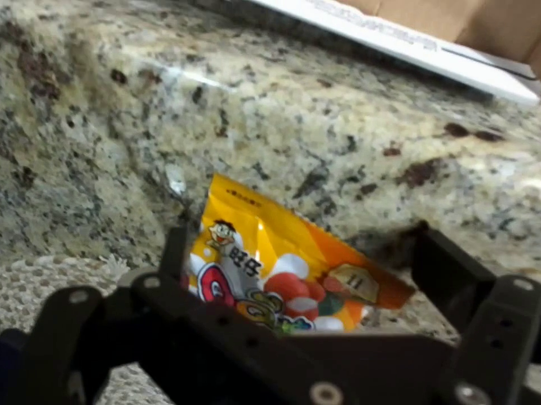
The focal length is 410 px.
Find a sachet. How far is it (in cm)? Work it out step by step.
Location: (258, 241)
Opposite edges: (199, 230), (364, 317)
Size in pixels = √((364 - 199)² + (317 - 230)²) = 187 px
True size ≈ 7.8 cm
Depth = focal length · true size / size in pixels = 410 · 7.8 / 187 = 17.1 cm
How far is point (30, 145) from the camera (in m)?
0.205
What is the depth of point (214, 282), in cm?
18.4
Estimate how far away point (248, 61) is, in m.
0.158
